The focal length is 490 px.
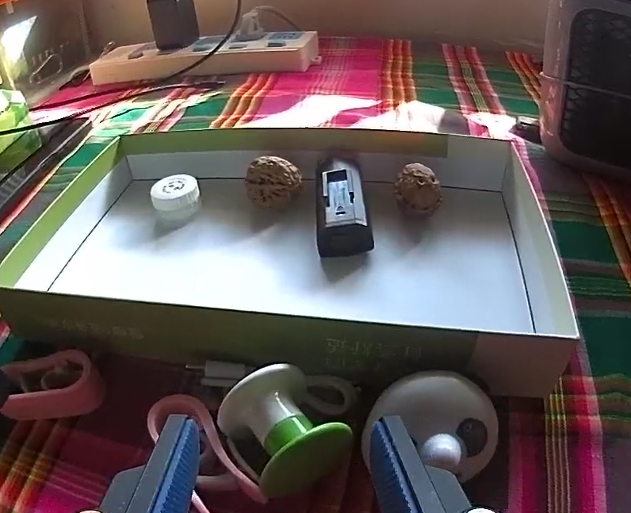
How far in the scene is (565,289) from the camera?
16.4cm

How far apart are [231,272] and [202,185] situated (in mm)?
85

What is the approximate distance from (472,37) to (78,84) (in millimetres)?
483

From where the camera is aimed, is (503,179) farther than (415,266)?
Yes

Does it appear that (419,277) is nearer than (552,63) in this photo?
Yes

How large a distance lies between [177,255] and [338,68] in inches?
11.89

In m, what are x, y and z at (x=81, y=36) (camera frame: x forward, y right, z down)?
(0.600, -0.329, -0.329)

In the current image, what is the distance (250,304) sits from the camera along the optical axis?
216 mm

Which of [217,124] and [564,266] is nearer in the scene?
[564,266]

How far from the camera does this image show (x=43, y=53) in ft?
1.778

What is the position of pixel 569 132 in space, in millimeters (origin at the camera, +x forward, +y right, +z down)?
(279, 164, -83)

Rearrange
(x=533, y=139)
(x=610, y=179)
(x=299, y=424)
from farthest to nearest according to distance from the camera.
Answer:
(x=533, y=139) → (x=610, y=179) → (x=299, y=424)

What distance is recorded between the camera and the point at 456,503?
0.264ft

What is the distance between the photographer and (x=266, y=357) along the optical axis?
174 millimetres

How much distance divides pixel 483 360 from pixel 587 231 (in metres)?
0.144

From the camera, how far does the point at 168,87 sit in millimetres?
423

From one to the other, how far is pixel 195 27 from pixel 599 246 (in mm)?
465

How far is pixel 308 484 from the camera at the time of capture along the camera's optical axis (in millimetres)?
148

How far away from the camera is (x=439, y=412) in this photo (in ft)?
0.464

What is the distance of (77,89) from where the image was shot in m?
0.510

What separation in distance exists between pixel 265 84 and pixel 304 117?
9.5cm

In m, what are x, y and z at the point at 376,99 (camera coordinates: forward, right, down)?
(0.397, 0.052, -0.133)

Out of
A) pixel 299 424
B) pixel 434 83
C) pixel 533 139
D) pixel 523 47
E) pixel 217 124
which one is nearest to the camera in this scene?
pixel 299 424
